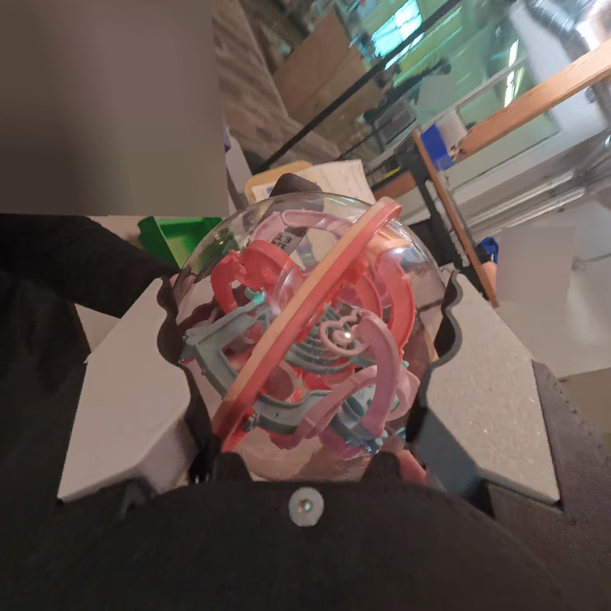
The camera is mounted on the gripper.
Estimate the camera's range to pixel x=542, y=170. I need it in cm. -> 362.6 centimeters.
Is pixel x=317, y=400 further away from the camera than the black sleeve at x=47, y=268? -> Nope.
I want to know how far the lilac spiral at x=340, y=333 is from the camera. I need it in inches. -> 4.6 inches.
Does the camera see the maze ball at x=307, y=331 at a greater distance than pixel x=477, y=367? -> Yep.
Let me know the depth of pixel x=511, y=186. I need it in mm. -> 3816 millimeters.
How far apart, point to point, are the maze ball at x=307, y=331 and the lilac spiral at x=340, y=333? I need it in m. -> 0.013 meters.
